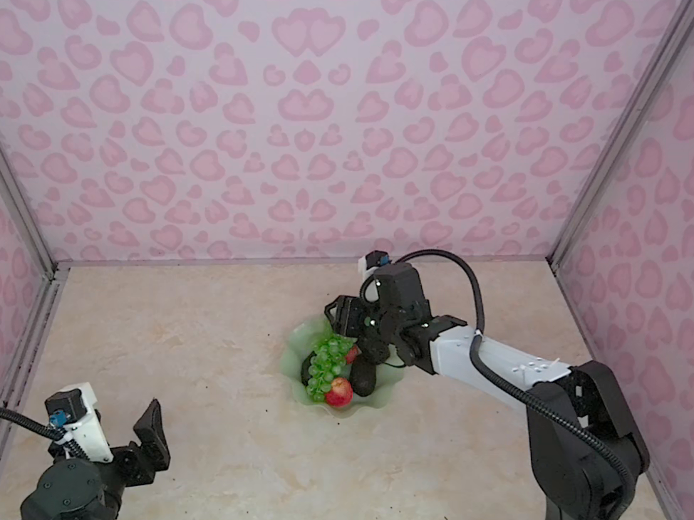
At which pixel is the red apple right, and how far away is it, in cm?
(340, 393), 96.1 cm
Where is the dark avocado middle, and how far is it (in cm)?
(363, 377), 96.8 cm
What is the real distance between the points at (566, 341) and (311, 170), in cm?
62.4
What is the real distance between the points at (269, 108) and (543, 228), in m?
0.677
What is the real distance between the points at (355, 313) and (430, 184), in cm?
41.4
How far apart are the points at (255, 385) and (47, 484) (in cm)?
56.2
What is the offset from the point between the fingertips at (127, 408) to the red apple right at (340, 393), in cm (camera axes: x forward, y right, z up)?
26.5, 31.2, -2.3
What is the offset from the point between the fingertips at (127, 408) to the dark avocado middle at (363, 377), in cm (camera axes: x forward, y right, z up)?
27.2, 35.3, 0.6
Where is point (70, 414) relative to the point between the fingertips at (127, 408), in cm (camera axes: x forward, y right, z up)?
-13.9, -2.1, 2.0
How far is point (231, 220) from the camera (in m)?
1.182
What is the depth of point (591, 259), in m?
1.156
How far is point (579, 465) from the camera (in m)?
0.514
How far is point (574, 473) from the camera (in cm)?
50.7
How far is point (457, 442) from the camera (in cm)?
95.4
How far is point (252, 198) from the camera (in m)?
1.141
